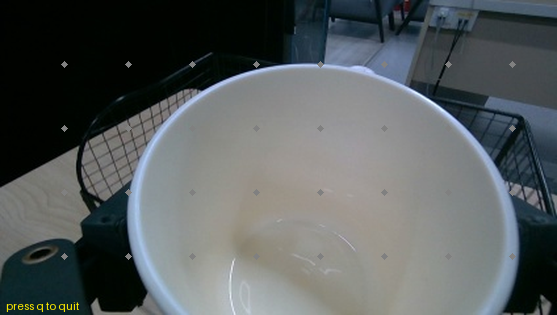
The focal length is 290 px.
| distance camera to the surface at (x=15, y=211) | 35.8 cm |
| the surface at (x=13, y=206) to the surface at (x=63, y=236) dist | 10.3 cm |
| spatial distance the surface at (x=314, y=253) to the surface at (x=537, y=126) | 227.4 cm |
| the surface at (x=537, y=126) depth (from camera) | 173.6 cm |
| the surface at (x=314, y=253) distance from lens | 12.1 cm |
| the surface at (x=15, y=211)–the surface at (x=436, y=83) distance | 161.8 cm |
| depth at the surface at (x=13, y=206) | 36.6 cm |
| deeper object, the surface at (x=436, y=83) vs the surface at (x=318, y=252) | the surface at (x=436, y=83) |
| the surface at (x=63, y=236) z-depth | 32.9 cm |
